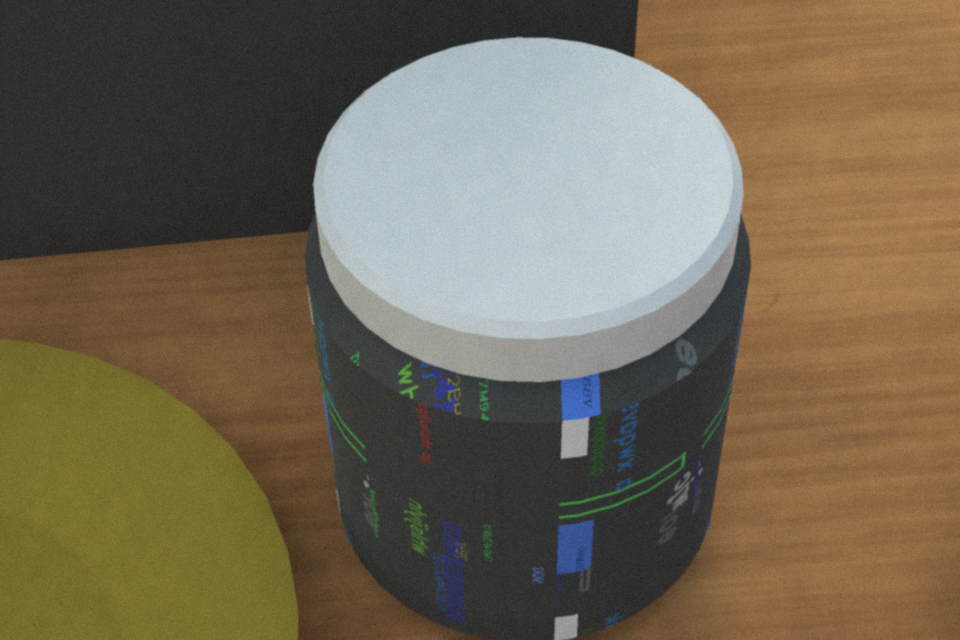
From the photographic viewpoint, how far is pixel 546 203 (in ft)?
0.92

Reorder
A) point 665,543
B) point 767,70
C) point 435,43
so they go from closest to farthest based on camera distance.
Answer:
point 665,543 → point 435,43 → point 767,70

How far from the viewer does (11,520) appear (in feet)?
1.16

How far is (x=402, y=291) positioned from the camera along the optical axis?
267 millimetres

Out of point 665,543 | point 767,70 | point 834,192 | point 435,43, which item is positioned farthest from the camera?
point 767,70

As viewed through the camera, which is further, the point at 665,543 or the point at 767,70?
the point at 767,70

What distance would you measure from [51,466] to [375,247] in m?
0.12

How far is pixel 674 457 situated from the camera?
29.8cm

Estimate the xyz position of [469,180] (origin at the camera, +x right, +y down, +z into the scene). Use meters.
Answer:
(-0.002, -0.024, 0.284)

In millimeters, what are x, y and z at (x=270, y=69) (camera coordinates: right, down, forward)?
(-48, -57, 374)

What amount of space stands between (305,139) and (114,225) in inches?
2.15

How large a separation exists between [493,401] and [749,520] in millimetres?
102

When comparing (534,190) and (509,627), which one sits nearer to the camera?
(534,190)

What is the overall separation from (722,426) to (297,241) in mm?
139

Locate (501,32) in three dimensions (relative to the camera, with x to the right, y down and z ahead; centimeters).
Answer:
(0.5, -6.6, 37.3)

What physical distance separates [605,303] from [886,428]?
131 millimetres

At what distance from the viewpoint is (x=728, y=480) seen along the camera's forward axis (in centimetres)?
36.2

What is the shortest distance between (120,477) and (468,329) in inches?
4.70

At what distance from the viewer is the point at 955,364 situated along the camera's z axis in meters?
0.38

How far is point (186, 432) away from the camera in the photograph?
35.1cm

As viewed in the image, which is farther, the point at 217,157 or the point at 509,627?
the point at 217,157

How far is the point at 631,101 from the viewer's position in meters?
0.30

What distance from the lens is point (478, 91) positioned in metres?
0.30
